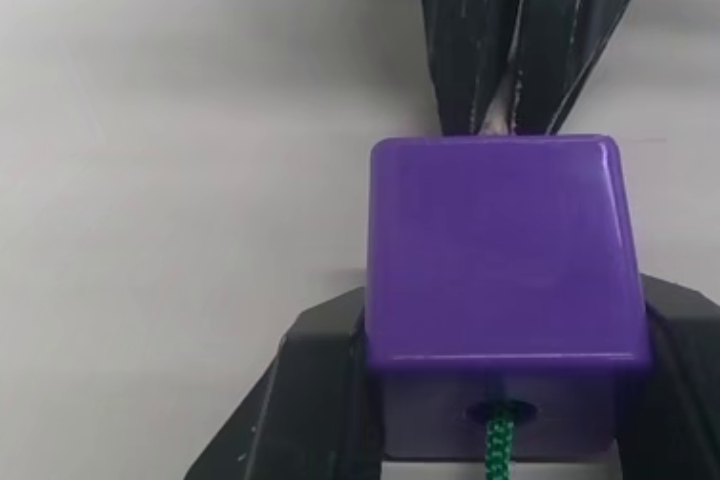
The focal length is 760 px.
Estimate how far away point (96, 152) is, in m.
0.126
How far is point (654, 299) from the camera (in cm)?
8.3
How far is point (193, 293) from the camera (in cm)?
11.0
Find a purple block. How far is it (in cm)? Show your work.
Position in the image: (503, 257)
Endpoints: (367, 300), (640, 295)
Apparent size = sqrt((640 - 367)^2 + (300 - 295)^2) = 273 px
Actual size: about 2.8 cm
Distance = focal length * actual size / apparent size = 760 * 2.8 / 273 = 7.8 cm
